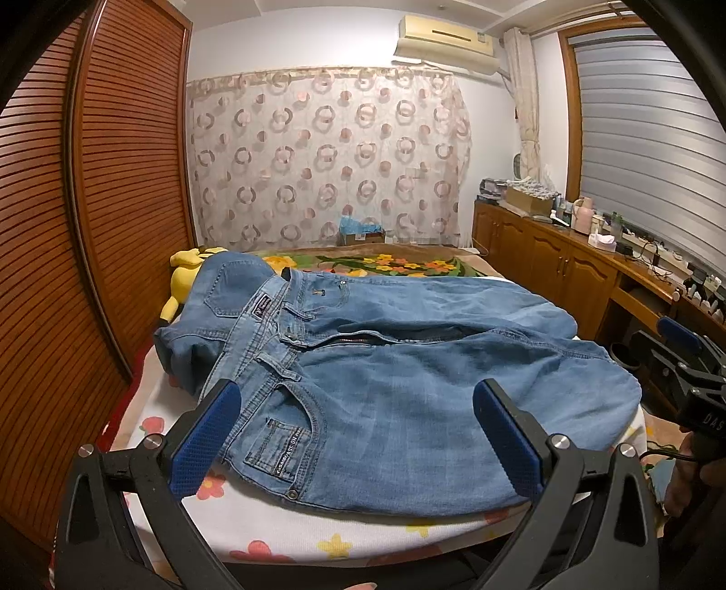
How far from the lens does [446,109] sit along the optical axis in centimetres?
174.4

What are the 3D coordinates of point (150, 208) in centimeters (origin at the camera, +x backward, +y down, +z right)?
(-78.6, -35.8, -75.2)

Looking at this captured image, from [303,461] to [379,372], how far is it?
14.2 cm

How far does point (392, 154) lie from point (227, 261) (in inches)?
74.51

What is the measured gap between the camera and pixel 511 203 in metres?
1.715

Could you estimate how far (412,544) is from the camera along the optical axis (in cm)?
15.6

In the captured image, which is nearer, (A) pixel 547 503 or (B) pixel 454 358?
(A) pixel 547 503

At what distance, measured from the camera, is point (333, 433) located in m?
0.242

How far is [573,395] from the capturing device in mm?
256

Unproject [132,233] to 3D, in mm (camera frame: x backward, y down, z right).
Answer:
(-687, -237, -733)

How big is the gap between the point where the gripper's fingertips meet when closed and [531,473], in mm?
89

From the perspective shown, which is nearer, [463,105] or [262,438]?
[262,438]

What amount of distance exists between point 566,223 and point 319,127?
1.859m

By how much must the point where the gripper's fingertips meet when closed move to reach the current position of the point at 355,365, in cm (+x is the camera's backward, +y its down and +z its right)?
(-20.0, 3.6, 0.1)

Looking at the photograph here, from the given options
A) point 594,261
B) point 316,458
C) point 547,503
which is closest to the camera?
point 547,503

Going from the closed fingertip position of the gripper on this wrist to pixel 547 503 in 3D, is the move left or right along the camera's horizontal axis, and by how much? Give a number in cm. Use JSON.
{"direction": "right", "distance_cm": 4.5}

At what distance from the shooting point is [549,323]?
1.300ft

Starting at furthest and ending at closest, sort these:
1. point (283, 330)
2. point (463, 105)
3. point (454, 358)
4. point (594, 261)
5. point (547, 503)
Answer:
point (463, 105) → point (594, 261) → point (283, 330) → point (454, 358) → point (547, 503)

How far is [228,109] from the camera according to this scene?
1.552 m

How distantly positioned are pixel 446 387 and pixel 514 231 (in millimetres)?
1848

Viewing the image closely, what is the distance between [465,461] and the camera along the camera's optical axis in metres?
0.206

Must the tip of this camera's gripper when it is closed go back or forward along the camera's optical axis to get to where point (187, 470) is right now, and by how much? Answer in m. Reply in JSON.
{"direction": "back", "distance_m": 0.067}

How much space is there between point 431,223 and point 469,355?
6.684 ft

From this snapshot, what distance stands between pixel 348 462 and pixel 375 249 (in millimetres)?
1368

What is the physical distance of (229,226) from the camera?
2010 millimetres

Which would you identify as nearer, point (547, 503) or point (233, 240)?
point (547, 503)

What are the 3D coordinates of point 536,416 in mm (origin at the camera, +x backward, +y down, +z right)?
(-242, 120, 197)
